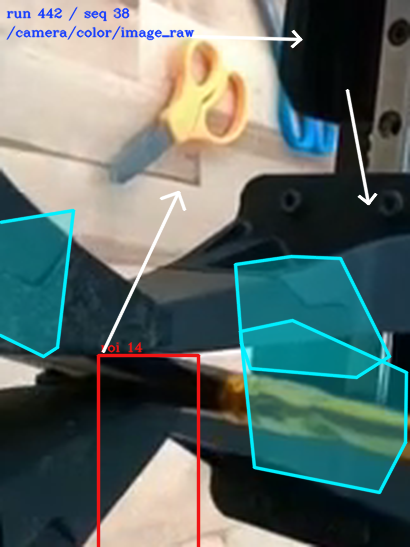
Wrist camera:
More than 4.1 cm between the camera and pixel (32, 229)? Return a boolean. True
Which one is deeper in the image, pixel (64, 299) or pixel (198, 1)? pixel (198, 1)
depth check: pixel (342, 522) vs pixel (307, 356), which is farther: pixel (307, 356)
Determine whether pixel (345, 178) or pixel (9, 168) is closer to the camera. pixel (345, 178)
